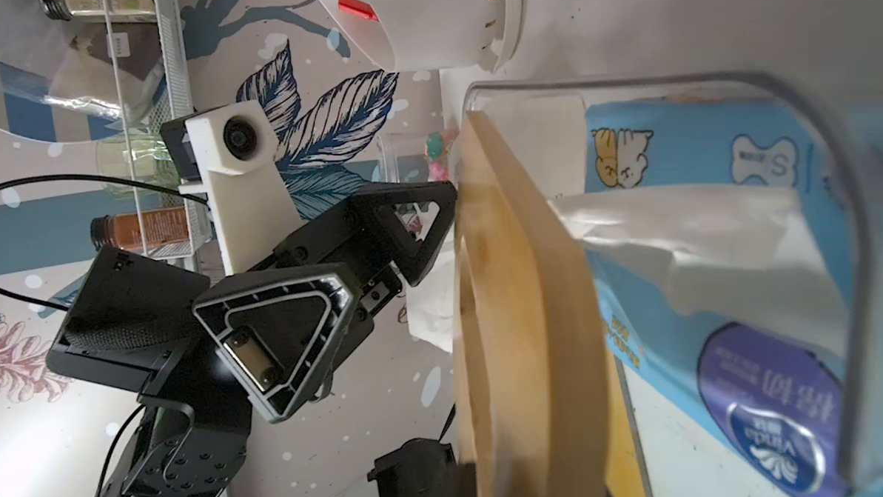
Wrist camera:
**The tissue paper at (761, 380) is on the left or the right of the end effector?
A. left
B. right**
B

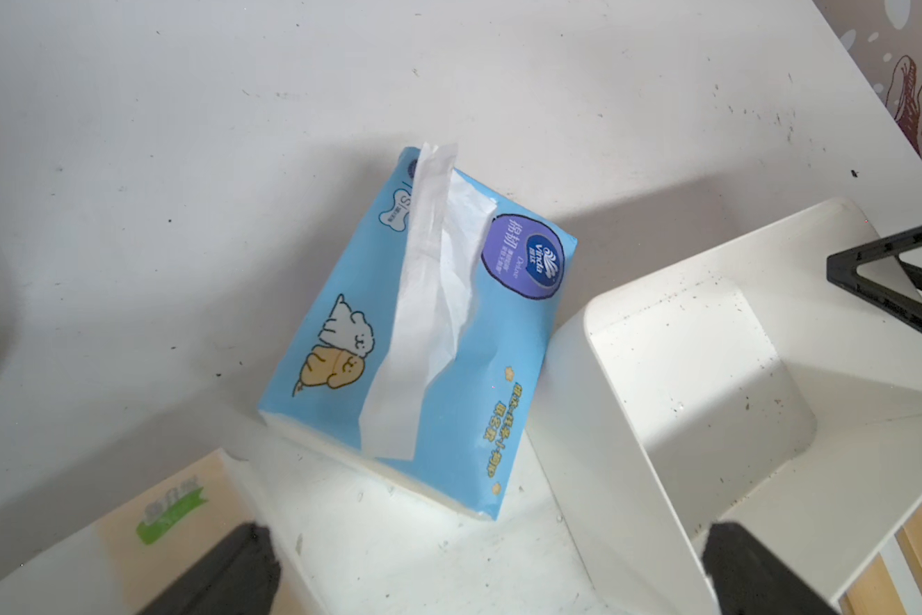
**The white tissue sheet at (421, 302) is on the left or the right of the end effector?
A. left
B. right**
A

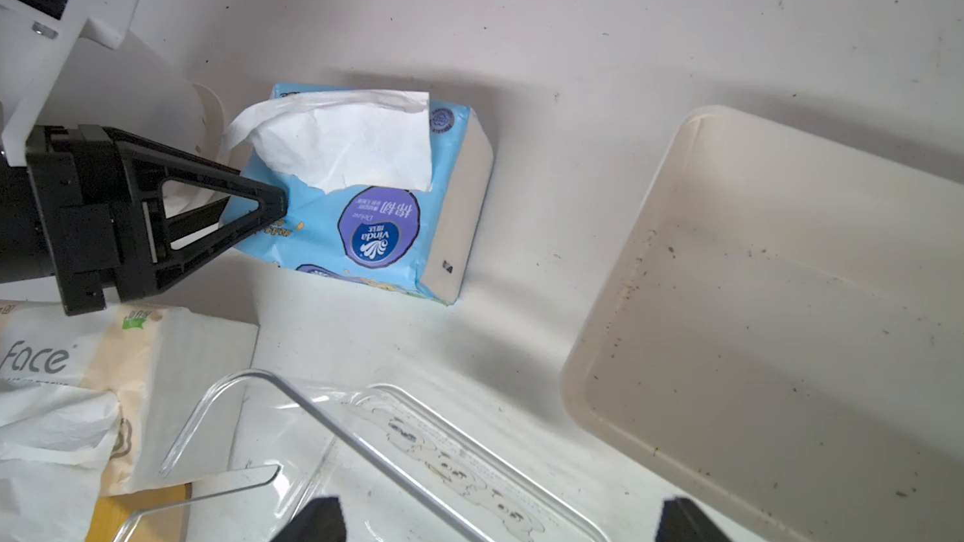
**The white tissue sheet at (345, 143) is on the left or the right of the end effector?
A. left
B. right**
A

